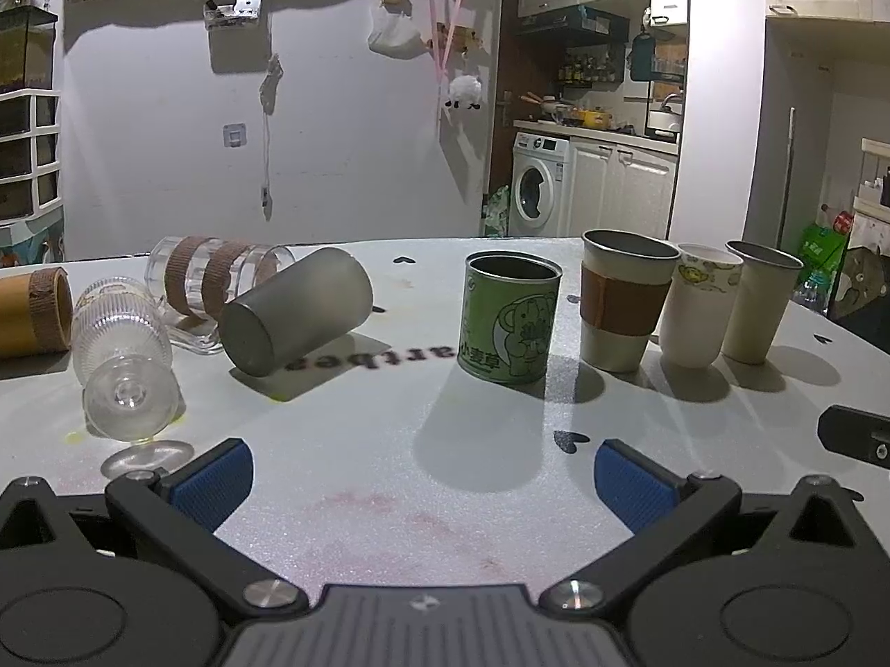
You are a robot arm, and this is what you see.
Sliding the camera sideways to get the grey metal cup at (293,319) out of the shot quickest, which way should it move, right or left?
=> Right.
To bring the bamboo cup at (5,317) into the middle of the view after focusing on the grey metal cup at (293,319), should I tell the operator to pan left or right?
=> Left.
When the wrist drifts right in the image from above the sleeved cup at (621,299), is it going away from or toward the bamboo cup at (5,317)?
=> Away from.
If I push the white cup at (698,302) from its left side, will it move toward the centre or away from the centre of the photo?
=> Away from the centre.
